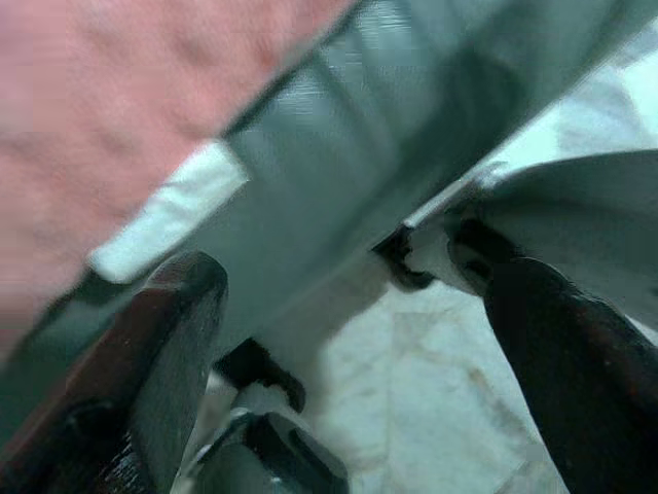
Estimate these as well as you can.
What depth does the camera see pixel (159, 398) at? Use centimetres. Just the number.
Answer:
6.5
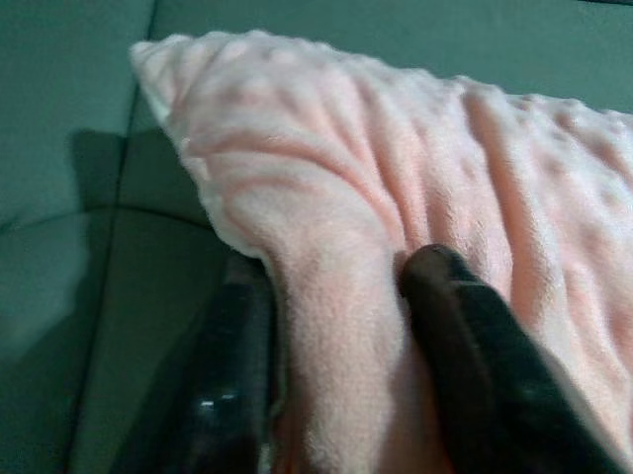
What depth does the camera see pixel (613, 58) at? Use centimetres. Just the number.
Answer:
35.2
